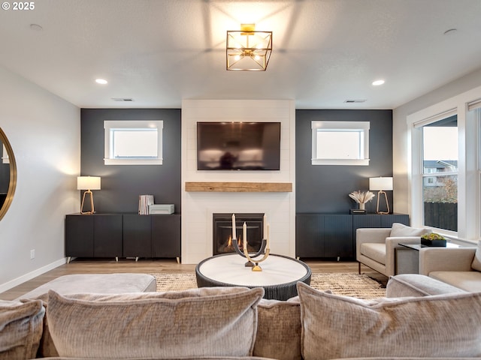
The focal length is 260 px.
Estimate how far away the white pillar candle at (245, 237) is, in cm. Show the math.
Opposite edges: (244, 222), (245, 253)
Actual span: about 27.4 cm
Apparent span = sqrt((245 - 244)^2 + (253 - 222)^2) = 31 px
Distance from the camera = focal length * actual span / apparent span = 260 * 27.4 / 31 = 229.8 cm
